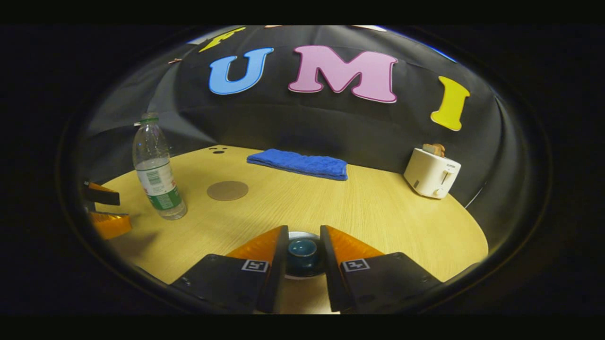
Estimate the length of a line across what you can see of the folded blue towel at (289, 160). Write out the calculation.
Real size ≈ 37.6 cm
Edges: (250, 154), (346, 170)
Apparent size = √((346 - 250)² + (170 - 154)²) = 97 px
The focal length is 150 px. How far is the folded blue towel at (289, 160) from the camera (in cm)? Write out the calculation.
Distance from the camera = focal length × real size / apparent size = 150 × 37.6 / 97 = 58.1 cm
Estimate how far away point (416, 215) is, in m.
0.303
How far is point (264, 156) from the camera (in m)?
0.582
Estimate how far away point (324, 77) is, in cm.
45.5
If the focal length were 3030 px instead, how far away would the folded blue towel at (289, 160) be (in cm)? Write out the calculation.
Distance from the camera = focal length × real size / apparent size = 3030 × 37.6 / 97 = 1174.5 cm
